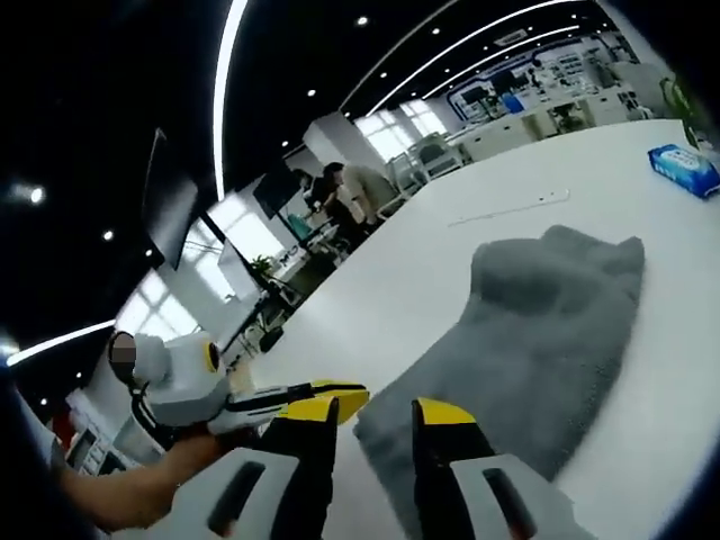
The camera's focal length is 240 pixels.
please estimate depth for the surface at (339, 123)
A) 3.71 m
B) 2.05 m
C) 6.73 m
A
From where the camera stands, is the surface at (401, 350) or the surface at (375, 212) closer?
A) the surface at (401, 350)
B) the surface at (375, 212)
A
Guess how far the surface at (368, 178) is from the lens.
A) 3.54 m
B) 1.97 m
B
